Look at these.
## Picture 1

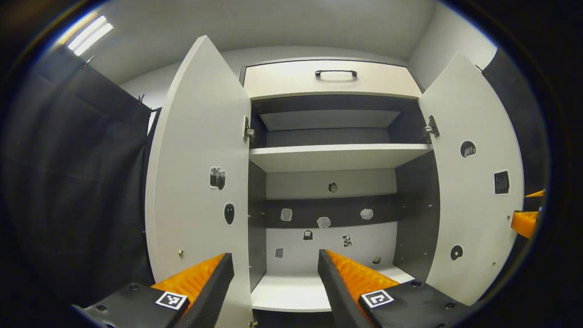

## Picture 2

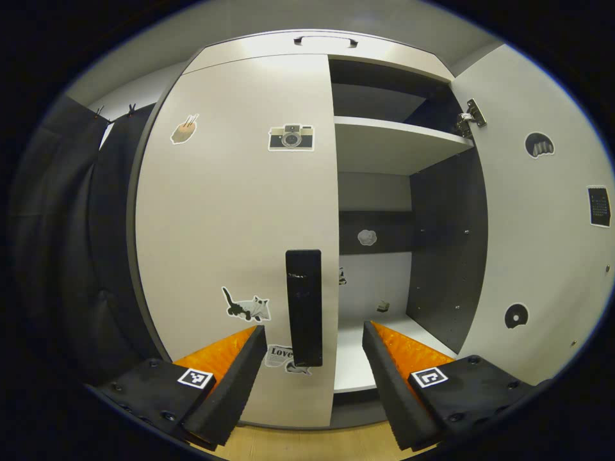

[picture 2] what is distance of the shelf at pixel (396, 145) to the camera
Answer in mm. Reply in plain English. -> Seen from the camera, the shelf at pixel (396, 145) lies at a depth of 302 millimeters.
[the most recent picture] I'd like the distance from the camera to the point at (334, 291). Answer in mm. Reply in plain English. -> Relative to the camera, the point at (334, 291) sits at a depth of 205 millimeters.
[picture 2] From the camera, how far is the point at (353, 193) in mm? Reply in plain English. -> The estimated depth of the point at (353, 193) from the camera is 517 millimeters.
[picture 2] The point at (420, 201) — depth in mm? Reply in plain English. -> From the lens, the point at (420, 201) is about 463 millimeters away.
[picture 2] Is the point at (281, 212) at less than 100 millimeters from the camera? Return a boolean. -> False
